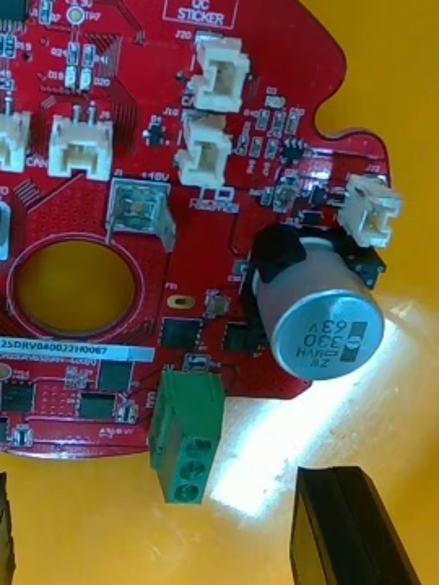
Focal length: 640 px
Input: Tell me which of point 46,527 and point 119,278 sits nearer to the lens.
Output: point 119,278
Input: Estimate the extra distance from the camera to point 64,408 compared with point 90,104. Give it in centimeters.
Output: approx. 3.0 cm
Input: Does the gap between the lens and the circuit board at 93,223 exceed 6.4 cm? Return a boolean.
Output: true
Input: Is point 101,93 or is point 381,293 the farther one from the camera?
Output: point 381,293
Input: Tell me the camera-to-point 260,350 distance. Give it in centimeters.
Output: approx. 11.4 cm
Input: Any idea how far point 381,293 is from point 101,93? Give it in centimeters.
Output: approx. 6.4 cm
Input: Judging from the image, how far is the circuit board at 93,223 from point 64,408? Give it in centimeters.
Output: approx. 3.7 cm
